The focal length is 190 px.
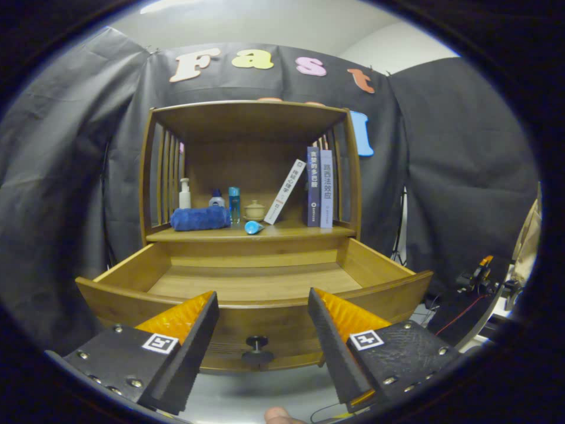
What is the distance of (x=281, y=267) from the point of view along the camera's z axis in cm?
52.8

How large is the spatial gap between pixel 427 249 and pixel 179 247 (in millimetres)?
1368

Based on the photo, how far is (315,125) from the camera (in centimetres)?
57.6

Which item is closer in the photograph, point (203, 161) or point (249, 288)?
point (249, 288)

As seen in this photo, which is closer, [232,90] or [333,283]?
[333,283]

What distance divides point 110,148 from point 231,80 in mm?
677

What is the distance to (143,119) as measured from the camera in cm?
60.8

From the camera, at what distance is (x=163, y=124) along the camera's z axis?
1.444 ft

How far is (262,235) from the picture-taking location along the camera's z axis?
0.457 metres

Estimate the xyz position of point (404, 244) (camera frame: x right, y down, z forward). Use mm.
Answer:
(841, 236, 1111)

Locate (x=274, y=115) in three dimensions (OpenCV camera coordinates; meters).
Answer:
(-0.016, -0.321, 0.496)

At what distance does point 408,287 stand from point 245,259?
1.364ft

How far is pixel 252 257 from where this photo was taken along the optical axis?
512 millimetres

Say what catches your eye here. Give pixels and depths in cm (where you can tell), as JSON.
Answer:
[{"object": "small light-blue cup", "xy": [253, 227], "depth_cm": 45.6}, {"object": "wooden drawer", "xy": [254, 310], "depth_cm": 16.2}, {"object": "rolled blue towel", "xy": [200, 217], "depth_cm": 50.0}, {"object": "white pump bottle", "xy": [185, 193], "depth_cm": 62.6}, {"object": "blue bottle", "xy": [235, 204], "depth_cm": 67.5}, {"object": "countertop", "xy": [295, 231]}]

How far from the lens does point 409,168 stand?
1.033m

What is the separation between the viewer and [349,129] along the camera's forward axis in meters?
0.469

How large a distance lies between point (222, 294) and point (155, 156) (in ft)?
2.056

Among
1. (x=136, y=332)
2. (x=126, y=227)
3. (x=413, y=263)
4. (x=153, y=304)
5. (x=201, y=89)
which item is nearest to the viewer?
(x=136, y=332)
